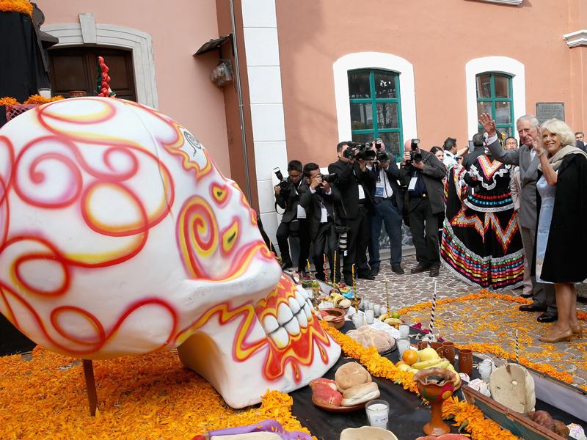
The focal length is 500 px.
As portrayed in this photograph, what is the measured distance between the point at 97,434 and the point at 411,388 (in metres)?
1.61

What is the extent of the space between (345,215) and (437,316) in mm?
1987

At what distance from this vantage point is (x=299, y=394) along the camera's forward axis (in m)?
2.80

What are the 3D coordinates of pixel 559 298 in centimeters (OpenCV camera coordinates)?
(214, 63, 404)

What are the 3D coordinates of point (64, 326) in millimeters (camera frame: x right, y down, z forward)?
(-975, 455, 2143)

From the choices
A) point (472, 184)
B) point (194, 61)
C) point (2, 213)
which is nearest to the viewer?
point (2, 213)

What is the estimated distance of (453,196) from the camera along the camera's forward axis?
6.01 metres

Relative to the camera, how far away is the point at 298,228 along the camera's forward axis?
22.0ft

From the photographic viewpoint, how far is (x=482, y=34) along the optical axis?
9305 millimetres

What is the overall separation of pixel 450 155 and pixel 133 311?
6.57 meters

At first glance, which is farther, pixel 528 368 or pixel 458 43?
pixel 458 43

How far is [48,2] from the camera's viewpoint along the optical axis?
266 inches

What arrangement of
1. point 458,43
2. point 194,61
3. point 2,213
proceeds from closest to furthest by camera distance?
point 2,213
point 194,61
point 458,43

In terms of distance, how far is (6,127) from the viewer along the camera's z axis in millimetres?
2172

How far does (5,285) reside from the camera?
2.11 m

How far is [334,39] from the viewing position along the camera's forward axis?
7969 mm

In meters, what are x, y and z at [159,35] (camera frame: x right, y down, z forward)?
(-1.98, -2.73, 7.43)

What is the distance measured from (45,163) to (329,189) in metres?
4.54

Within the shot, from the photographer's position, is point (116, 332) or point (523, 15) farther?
point (523, 15)

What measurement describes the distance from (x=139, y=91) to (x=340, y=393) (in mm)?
5944

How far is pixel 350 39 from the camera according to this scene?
8125 millimetres

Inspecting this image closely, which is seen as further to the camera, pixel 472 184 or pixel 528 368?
pixel 472 184

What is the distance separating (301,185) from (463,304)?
8.04 ft
